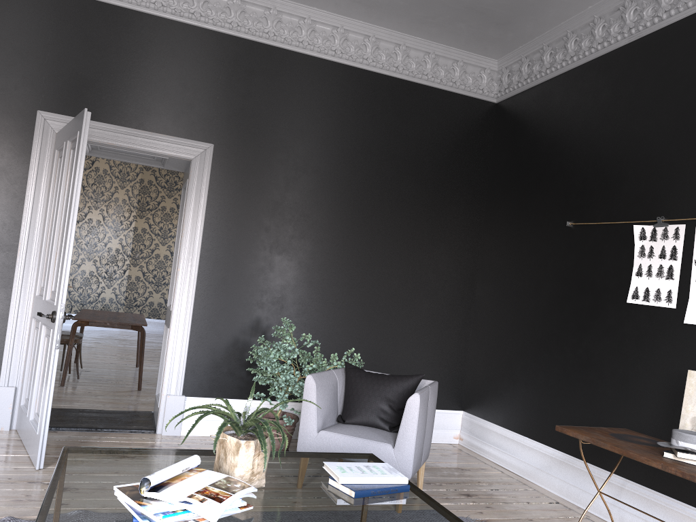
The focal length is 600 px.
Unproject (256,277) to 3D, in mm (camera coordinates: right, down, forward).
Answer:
(-821, 41, 5415)

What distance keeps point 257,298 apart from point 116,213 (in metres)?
9.01

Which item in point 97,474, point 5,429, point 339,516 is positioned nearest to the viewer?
point 339,516

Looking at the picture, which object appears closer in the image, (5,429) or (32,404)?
(32,404)

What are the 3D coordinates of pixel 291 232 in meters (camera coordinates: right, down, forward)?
(-0.52, -0.37, 5.52)

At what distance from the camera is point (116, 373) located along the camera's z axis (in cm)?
786

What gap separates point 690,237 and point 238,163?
3.58 metres

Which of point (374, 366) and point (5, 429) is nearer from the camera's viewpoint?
point (5, 429)

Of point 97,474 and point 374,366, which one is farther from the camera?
point 374,366

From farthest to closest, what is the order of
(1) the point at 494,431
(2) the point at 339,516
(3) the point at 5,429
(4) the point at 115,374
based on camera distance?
(4) the point at 115,374, (1) the point at 494,431, (3) the point at 5,429, (2) the point at 339,516

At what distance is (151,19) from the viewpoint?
5.10 m

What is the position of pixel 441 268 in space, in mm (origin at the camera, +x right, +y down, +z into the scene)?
(939, -49, 6056)

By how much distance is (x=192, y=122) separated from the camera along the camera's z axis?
5.22 m

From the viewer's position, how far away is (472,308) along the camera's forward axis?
618 centimetres

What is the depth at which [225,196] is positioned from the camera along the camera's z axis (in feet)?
17.4

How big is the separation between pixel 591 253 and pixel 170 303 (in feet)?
12.3

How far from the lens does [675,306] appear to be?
3936 mm

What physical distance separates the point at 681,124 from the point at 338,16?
121 inches

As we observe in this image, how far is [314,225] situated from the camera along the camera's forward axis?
5599 mm

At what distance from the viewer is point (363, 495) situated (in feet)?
7.77

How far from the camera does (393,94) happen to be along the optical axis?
5.87 m

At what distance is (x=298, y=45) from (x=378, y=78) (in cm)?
84

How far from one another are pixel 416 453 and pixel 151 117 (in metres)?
3.48
